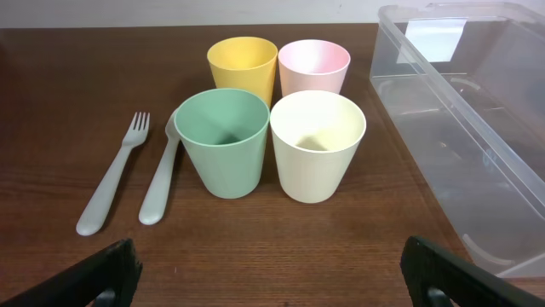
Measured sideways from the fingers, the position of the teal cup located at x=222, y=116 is 5.0 cm left.
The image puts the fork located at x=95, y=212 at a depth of 25.2 cm.
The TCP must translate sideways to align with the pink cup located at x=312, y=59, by 4.6 cm right.
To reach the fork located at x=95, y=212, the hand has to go left.
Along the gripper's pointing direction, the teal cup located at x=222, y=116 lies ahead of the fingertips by 18.7 cm.
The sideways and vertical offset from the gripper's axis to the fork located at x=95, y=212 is 16.3 cm left and 8.7 cm down.
